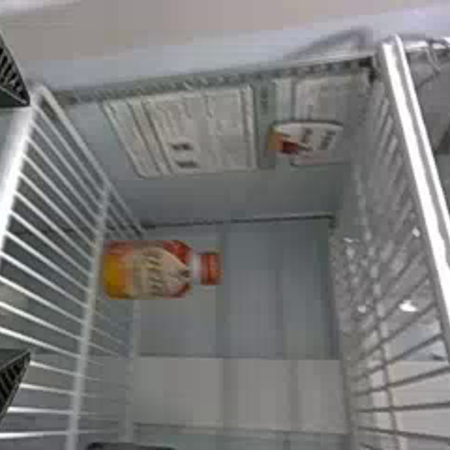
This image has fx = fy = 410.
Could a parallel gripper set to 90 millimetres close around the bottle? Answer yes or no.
yes
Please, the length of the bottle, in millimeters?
around 129 millimetres
